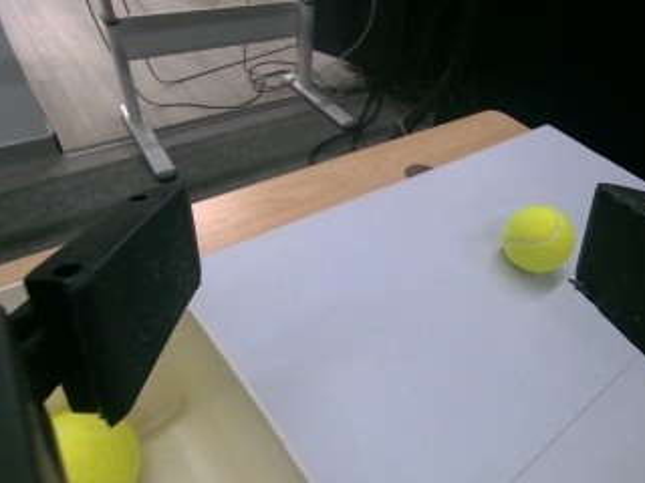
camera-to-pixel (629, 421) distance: 318 mm
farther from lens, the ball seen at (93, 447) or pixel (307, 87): pixel (307, 87)
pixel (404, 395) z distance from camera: 323 mm
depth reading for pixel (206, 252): 448 mm
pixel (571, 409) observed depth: 322 mm
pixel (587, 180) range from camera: 554 mm
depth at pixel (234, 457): 271 mm
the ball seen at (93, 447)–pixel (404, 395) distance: 200 mm
